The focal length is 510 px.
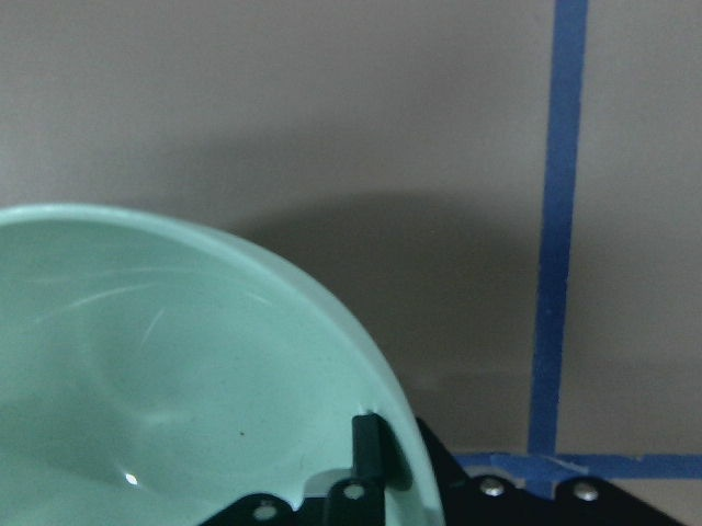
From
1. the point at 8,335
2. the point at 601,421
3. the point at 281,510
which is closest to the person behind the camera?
the point at 281,510

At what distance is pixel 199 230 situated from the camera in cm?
15.9

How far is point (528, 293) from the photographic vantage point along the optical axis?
0.569ft

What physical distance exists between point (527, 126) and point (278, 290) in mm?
96

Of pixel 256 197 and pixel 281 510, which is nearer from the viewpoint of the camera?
pixel 281 510

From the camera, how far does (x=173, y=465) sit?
0.181 m

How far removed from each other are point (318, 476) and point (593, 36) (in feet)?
0.504

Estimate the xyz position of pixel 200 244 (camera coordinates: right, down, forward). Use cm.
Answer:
(-4.7, -0.6, 15.6)

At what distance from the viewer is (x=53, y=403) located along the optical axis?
17.1 cm

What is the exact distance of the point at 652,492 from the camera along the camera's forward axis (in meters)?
0.185

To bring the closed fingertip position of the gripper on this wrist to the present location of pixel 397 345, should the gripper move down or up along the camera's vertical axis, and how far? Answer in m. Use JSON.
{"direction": "up", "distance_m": 0.029}

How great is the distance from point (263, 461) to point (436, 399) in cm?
6.4

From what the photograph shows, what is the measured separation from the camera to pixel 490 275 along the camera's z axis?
173mm

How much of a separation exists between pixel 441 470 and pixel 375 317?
0.065m

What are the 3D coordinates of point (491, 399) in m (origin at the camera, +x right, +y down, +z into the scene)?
(0.049, 0.048, 0.181)

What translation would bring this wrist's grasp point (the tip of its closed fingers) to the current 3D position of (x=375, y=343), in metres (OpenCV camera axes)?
(-0.005, -0.030, 0.019)

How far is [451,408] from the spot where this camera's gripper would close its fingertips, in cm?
3.2

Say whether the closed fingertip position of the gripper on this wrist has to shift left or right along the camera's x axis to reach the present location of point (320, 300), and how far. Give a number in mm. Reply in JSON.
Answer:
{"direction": "left", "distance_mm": 23}

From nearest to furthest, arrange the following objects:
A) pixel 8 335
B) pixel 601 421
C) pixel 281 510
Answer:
1. pixel 281 510
2. pixel 8 335
3. pixel 601 421

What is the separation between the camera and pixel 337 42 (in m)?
0.162

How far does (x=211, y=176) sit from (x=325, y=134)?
0.135ft

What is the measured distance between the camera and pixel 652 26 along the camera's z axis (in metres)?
0.157

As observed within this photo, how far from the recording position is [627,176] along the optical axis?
6.49 inches

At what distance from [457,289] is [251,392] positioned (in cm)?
7.9

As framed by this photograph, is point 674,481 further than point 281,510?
Yes

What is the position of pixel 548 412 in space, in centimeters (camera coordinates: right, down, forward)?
(6.9, 5.2, 18.1)

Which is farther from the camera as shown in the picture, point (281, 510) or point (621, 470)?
point (621, 470)
